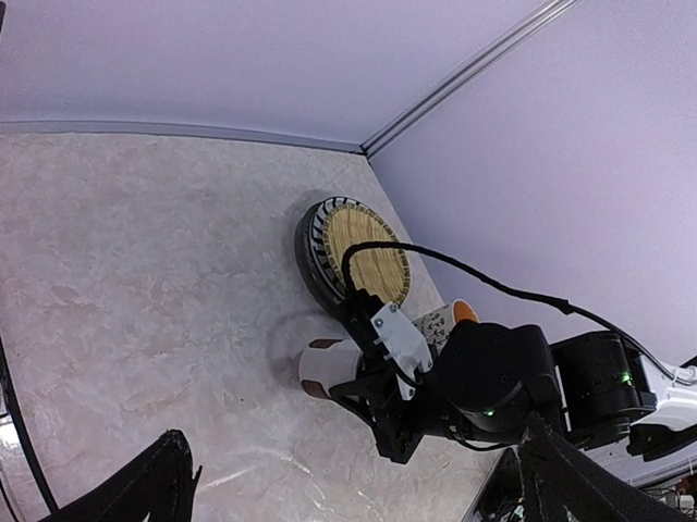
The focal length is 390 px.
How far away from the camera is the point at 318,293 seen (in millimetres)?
533

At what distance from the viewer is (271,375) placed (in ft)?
1.364

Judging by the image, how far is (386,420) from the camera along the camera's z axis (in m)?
0.291

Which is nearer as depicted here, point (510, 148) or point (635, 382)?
point (635, 382)

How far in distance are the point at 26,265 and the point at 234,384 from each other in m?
0.243

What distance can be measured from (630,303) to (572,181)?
27.3 centimetres

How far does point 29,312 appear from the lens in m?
0.254

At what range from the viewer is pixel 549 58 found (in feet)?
2.102

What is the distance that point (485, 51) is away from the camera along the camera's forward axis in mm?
694

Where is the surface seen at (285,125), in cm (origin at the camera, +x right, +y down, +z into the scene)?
(-11.7, -25.0, 67.0)

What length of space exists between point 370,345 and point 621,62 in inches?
29.07

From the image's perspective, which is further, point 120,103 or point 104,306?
point 120,103

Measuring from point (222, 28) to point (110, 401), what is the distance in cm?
41.9

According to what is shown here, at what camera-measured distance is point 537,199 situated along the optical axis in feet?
2.336

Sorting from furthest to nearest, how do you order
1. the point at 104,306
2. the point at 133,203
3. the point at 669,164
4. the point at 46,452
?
1. the point at 669,164
2. the point at 133,203
3. the point at 104,306
4. the point at 46,452

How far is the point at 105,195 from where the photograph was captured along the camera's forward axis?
360 millimetres

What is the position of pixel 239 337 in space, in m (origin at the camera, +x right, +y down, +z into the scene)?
(-0.122, 0.084, 0.409)
